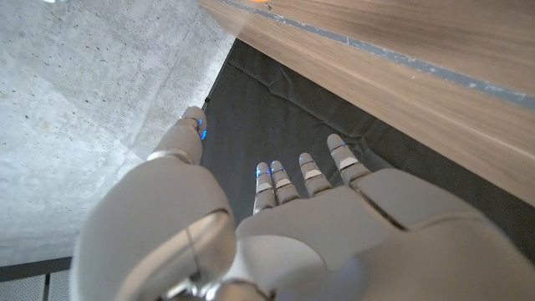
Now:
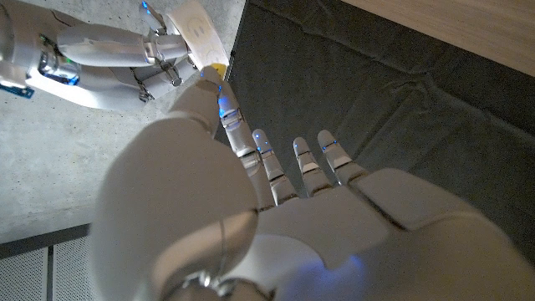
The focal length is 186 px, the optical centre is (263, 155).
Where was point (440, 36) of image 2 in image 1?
[369, 110]
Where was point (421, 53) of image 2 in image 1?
[357, 121]
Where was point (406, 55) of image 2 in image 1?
[347, 121]
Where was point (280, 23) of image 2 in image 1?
[251, 83]
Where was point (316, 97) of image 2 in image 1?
[276, 147]
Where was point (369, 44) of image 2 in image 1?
[320, 109]
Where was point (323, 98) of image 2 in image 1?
[282, 148]
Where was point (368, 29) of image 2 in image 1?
[318, 98]
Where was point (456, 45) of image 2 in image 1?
[380, 119]
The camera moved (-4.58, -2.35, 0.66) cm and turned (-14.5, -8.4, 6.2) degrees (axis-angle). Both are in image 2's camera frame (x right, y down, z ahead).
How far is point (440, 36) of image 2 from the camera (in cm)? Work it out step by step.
Same point in image 1: (369, 110)
Lens distortion: small, but non-square pixels can throw off triangulation
Depth ≈ 37.0 cm
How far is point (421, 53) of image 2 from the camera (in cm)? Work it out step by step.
Same point in image 1: (357, 121)
Lens distortion: small, but non-square pixels can throw off triangulation
Depth ≈ 41.1 cm
